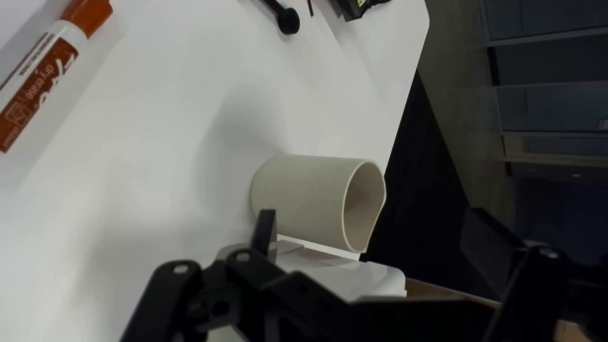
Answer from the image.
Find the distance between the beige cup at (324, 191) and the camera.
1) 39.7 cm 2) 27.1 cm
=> 2
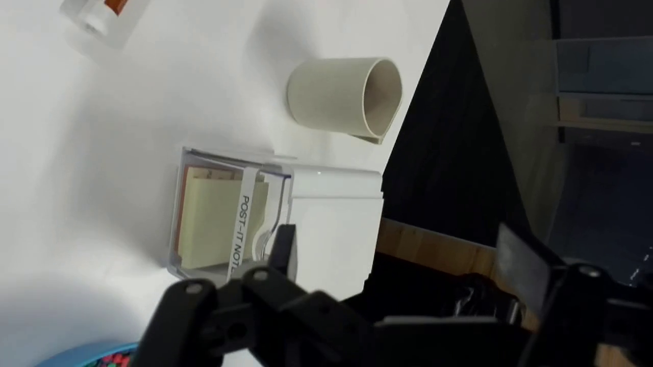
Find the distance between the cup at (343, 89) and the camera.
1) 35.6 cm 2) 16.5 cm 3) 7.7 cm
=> 1
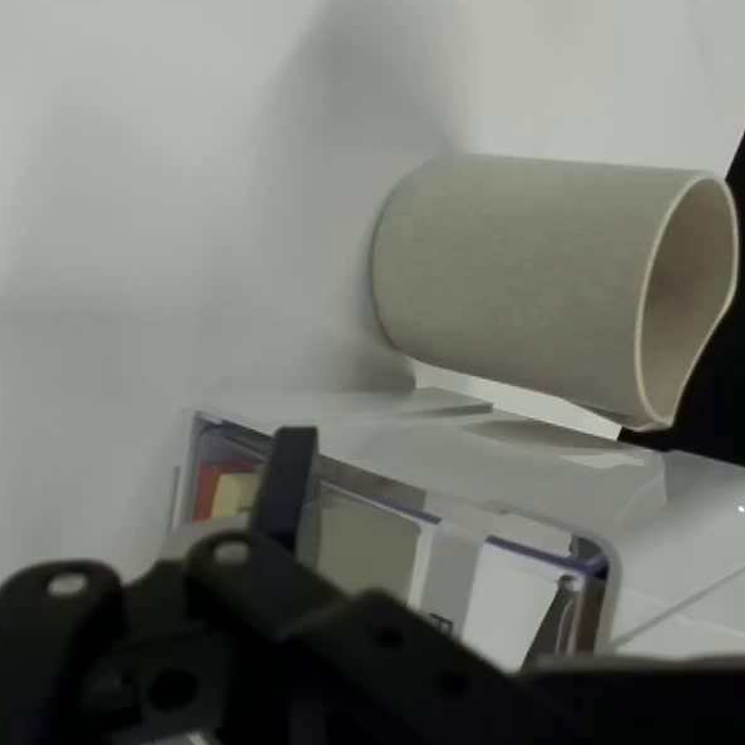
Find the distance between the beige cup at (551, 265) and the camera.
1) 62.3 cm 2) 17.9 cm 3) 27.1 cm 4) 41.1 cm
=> 3
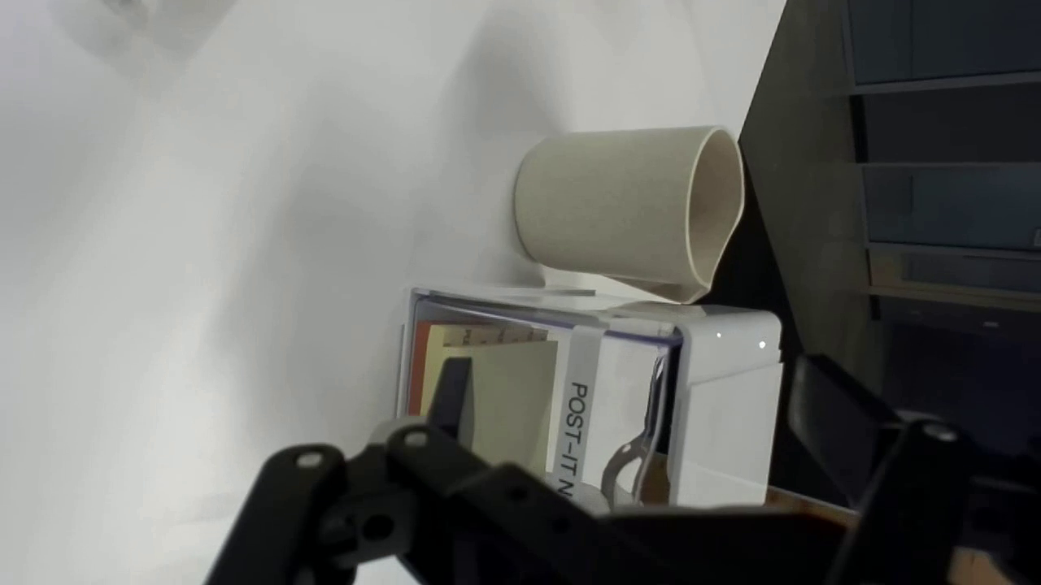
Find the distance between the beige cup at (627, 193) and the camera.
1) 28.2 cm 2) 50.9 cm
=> 1
